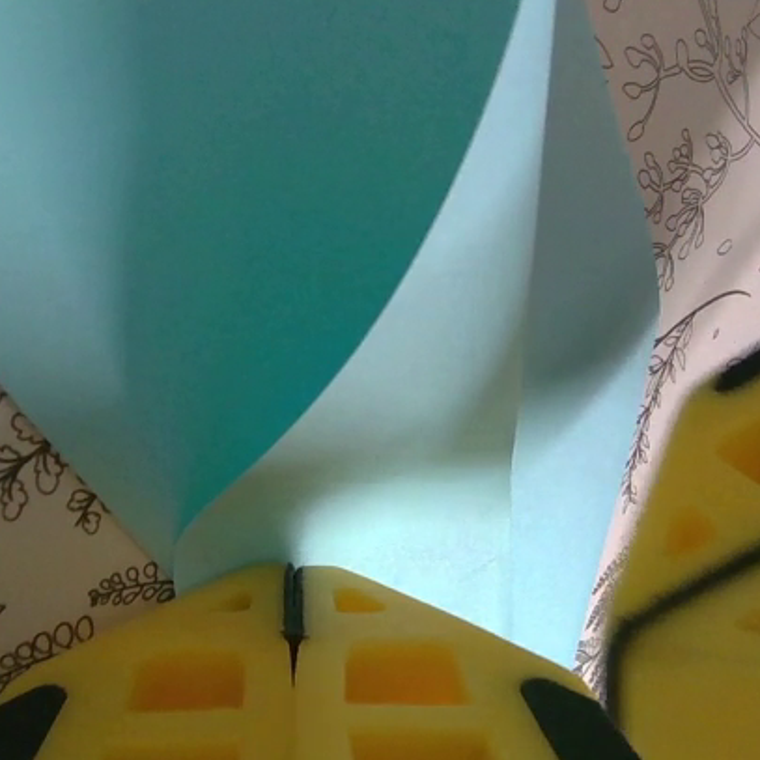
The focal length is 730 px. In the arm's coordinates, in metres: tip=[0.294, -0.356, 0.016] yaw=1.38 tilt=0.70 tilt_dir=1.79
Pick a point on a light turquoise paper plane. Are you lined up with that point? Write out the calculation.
Light turquoise paper plane: at (206, 176)
Going straight down, the gripper lands at: (282, 595)
Error right in the picture ~ -0.010 m
Error up in the picture ~ 0.053 m
Picture right, in the arm's axes = (cos(yaw), sin(yaw)) = (cos(1.38), sin(1.38)) = (0.190, 0.982)
Picture up, in the arm's axes = (-sin(yaw), cos(yaw)) = (-0.982, 0.190)
Move = error right * picture right + error up * picture up = -0.010 * (0.190, 0.982) + 0.053 * (-0.982, 0.190) = (-0.054, 0.000) m
Target = tip + move = (0.294, -0.356) + (-0.054, 0.000) = (0.240, -0.356) m
Length of the move = sqrt((-0.054)**2 + 0.000**2) = 0.054 m
Lined up (within 0.02 m)? 0.054 >= 0.02, so no
